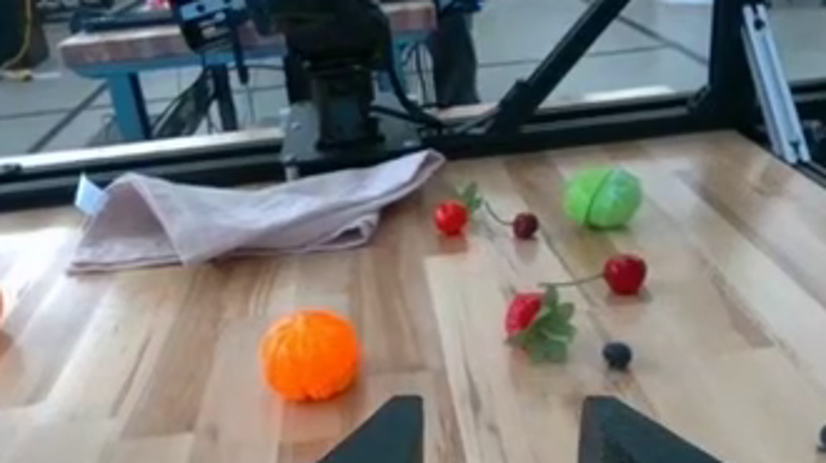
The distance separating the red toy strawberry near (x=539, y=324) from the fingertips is thirty-three centimetres.
